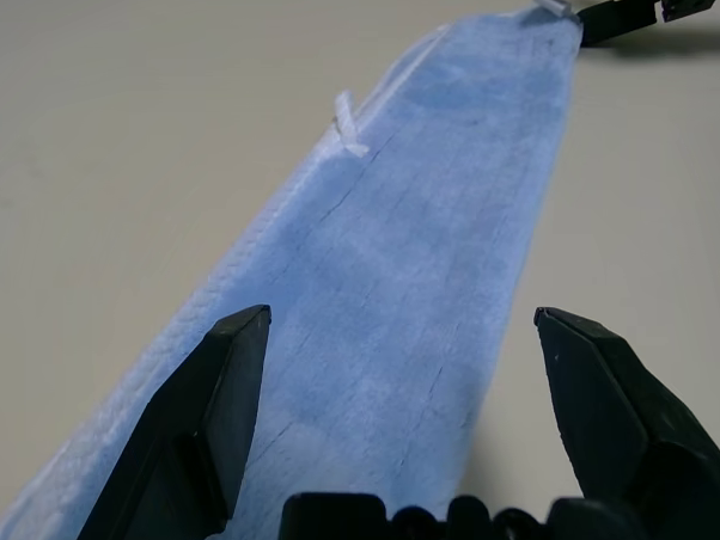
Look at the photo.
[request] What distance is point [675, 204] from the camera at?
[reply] Roughly 0.217 meters.
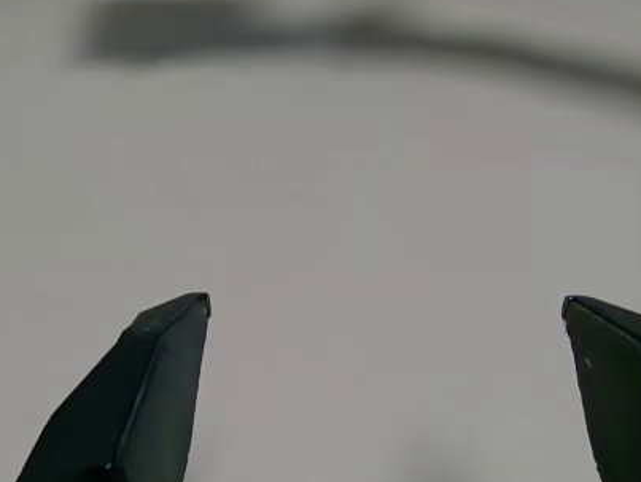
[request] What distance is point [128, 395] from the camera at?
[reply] Roughly 0.088 meters.
